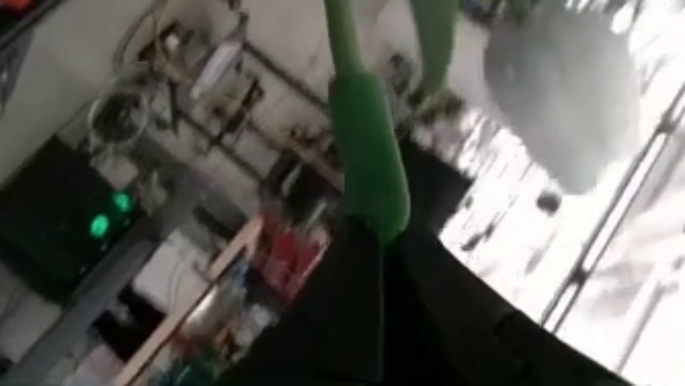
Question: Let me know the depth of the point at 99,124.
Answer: 2.92 m

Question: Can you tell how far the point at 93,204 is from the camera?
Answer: 2.74 m

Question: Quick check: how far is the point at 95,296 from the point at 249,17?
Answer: 1.66 m

